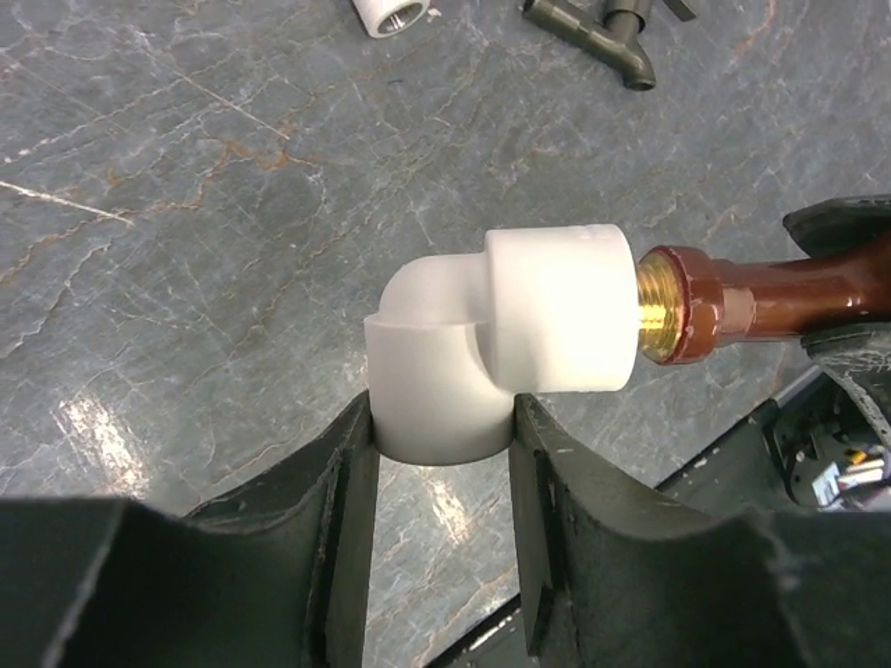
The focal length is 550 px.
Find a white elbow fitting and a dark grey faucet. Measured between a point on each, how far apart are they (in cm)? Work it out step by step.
White elbow fitting: at (536, 341), depth ≈ 11.1 cm
Dark grey faucet: at (606, 31), depth ≈ 35.8 cm
Offset across the image ≈ 22.0 cm
Depth offset = 35.8 − 11.1 = 24.7 cm
Total distance = √(offset across the image² + depth offset²) = √(22.0² + 24.7²) = 33.1 cm
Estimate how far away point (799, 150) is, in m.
0.471
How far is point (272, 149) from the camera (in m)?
0.285
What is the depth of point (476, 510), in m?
0.335
